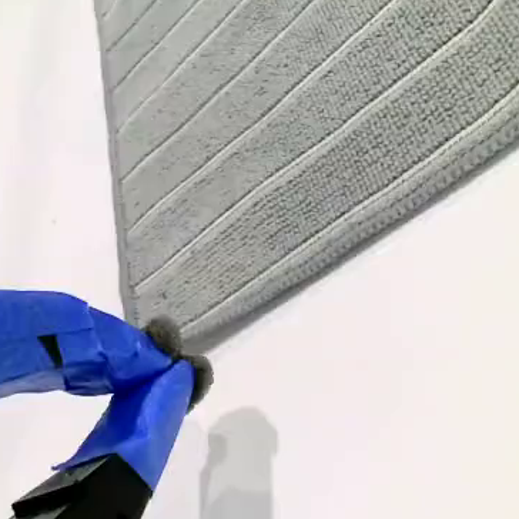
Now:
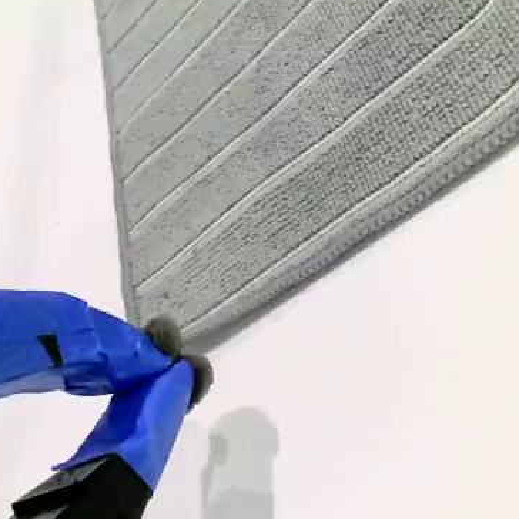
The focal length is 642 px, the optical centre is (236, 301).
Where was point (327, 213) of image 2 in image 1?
[325, 215]
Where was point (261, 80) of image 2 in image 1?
[260, 81]
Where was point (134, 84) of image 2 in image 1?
[133, 84]
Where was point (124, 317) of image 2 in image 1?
[123, 317]
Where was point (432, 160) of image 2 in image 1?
[430, 164]
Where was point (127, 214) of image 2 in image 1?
[125, 214]
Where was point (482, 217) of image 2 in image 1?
[480, 221]
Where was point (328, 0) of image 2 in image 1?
[328, 3]
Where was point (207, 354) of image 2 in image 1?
[207, 354]
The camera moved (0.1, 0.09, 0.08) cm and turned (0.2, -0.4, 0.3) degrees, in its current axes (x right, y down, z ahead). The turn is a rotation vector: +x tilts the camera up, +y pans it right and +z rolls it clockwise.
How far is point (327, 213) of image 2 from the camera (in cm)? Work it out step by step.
Match in image 1: (325, 215)
Lens distortion: small
With the camera's turn undone = (325, 215) rotated by (-0.2, 0.4, -0.3) degrees = (329, 217)
Parallax in y = 217 - 213 = 4 px, too small to triangulate
Depth ≈ 16.2 cm
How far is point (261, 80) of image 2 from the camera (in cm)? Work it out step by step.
Match in image 1: (260, 81)
Lens distortion: small
With the camera's turn undone = (260, 81) rotated by (-0.2, 0.4, -0.3) degrees = (263, 83)
Parallax in y = 83 - 80 = 3 px, too small to triangulate
Depth ≈ 19.7 cm
